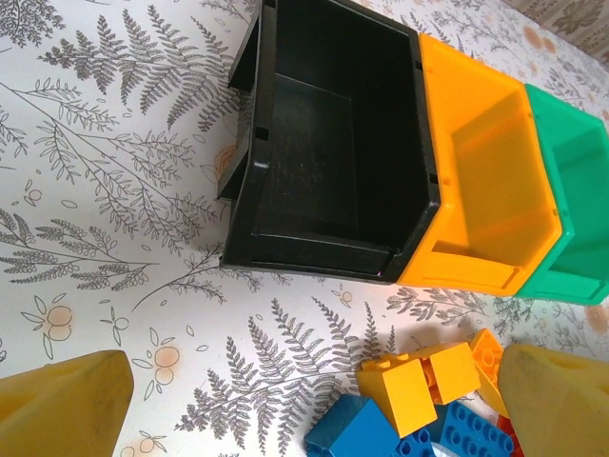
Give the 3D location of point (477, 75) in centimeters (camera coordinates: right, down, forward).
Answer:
(13.8, -12.5, 29.9)

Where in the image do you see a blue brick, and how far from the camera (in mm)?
(357, 433), 206 mm

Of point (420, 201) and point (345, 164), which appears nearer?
point (420, 201)

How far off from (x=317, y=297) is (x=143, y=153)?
14.8 cm

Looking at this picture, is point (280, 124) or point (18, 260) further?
point (280, 124)

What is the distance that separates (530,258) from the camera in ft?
0.935

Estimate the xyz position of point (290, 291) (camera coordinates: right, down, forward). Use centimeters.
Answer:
(-1.1, 4.2, 25.0)

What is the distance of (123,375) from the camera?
9.1 centimetres

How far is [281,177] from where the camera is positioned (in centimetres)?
27.1

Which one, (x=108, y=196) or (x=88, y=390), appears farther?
(x=108, y=196)

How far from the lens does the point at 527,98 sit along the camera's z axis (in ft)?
1.037

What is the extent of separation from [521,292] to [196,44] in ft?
1.057

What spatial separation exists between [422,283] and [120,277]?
0.194 meters

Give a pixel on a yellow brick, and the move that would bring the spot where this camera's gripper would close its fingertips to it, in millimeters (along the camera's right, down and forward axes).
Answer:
(404, 390), offset (59, 66, 135)

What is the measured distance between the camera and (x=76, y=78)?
22.9 centimetres

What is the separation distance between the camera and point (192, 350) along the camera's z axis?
211 mm

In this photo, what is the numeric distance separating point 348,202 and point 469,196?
13.2 centimetres

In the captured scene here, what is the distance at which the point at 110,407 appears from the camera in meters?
0.085

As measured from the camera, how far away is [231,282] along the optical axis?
9.21 inches
